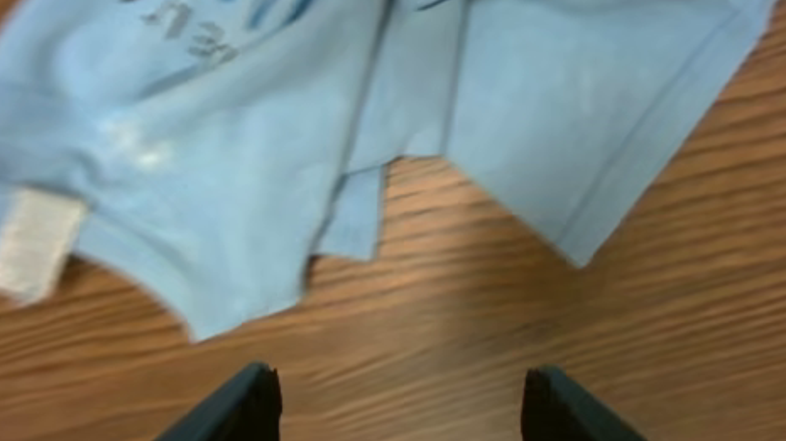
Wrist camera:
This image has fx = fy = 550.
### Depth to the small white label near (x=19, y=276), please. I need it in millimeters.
roughly 248 mm

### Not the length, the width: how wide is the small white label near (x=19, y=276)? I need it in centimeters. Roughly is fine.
roughly 3 cm

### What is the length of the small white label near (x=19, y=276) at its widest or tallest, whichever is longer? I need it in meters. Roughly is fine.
roughly 0.05 m

